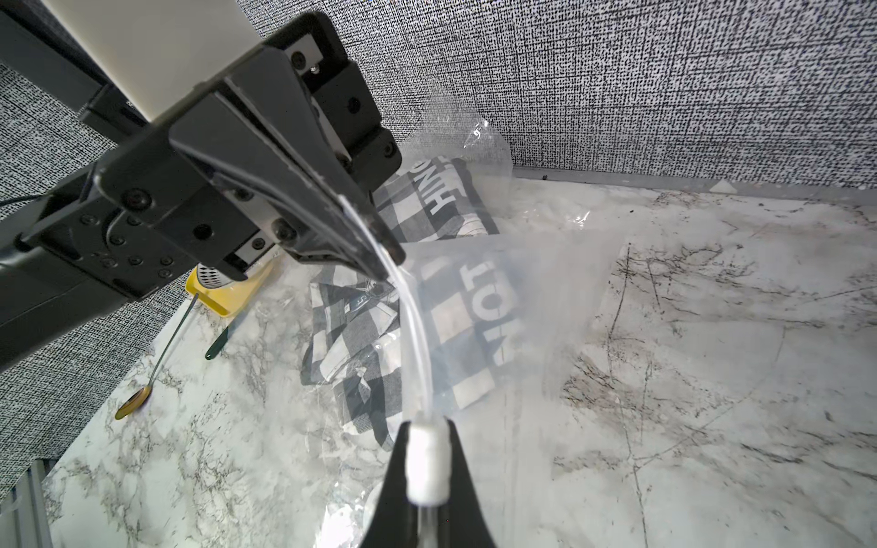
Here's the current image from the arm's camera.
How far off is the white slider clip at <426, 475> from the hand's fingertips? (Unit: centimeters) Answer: 2.5 centimeters.
